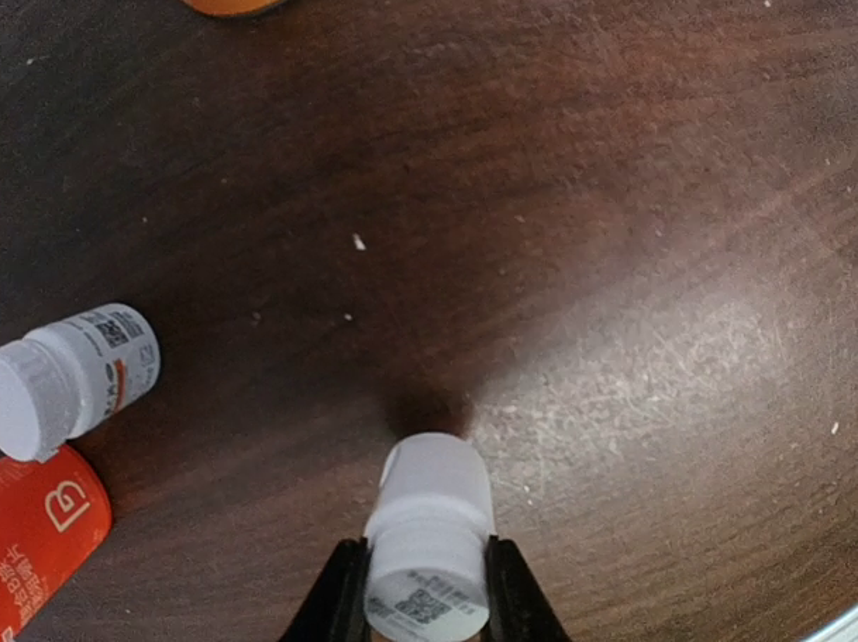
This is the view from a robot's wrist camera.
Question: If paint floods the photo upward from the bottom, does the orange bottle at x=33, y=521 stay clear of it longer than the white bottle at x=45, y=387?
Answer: no

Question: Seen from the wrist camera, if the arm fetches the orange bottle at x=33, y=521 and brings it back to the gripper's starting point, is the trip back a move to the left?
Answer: no

